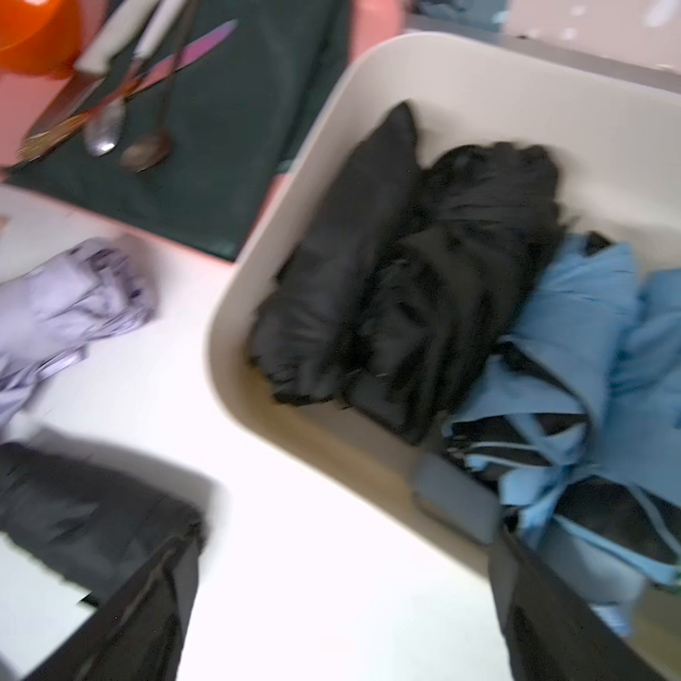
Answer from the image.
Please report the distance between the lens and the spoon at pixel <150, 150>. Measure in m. 0.320
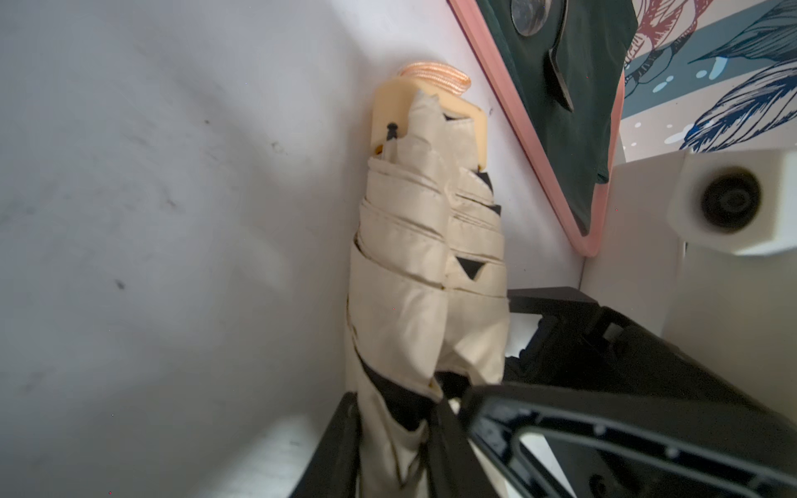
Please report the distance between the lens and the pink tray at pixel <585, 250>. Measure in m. 0.273
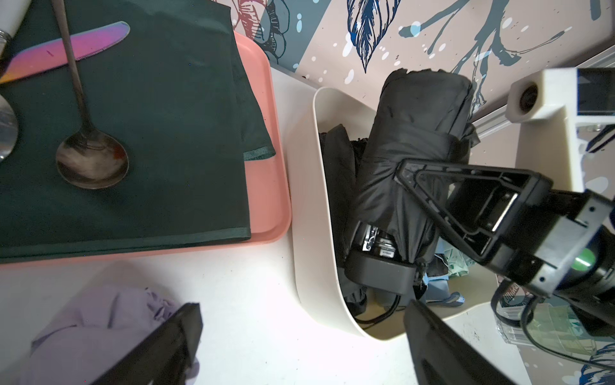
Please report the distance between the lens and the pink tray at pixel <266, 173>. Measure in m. 0.252
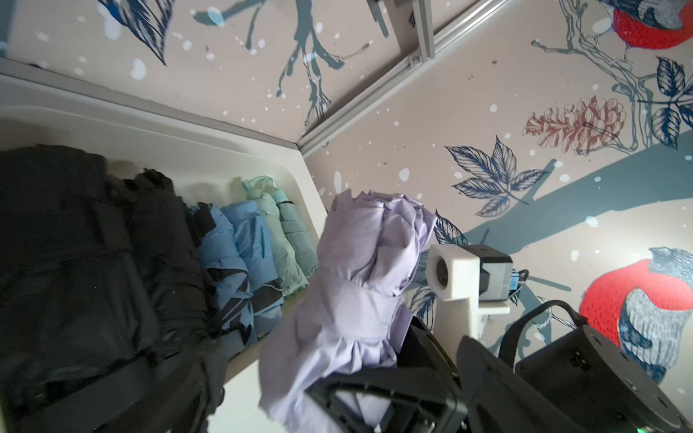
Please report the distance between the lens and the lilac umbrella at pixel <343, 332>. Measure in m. 0.139
